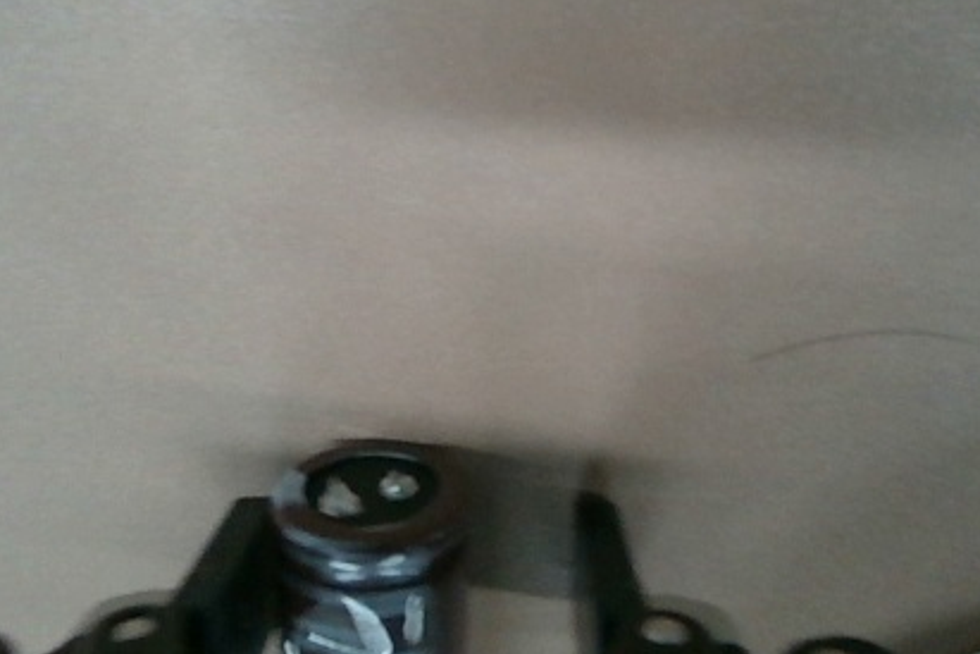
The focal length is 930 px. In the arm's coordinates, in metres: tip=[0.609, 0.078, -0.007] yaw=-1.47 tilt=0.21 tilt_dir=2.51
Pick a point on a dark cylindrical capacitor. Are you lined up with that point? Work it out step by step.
Dark cylindrical capacitor: at (368, 511)
Spot straight below the gripper: (421, 579)
Error right in the picture ≈ -0.003 m
Error up in the picture ≈ 0.025 m
Picture right, in the arm's axes = (cos(yaw), sin(yaw)) = (cos(-1.47), sin(-1.47)) = (0.101, -0.995)
Picture up, in the arm's axes = (-sin(yaw), cos(yaw)) = (0.995, 0.101)
Move = error right · picture right + error up · picture up = -0.003 · (0.101, -0.995) + 0.025 · (0.995, 0.101) = (0.025, 0.006) m
New position = tip + move = (0.609, 0.078) + (0.025, 0.006) = (0.634, 0.084) m
Distance to move = √(0.025² + 0.006²) = 0.026 m
Lined up (within 0.02 m)? 0.026 ≥ 0.02, so no
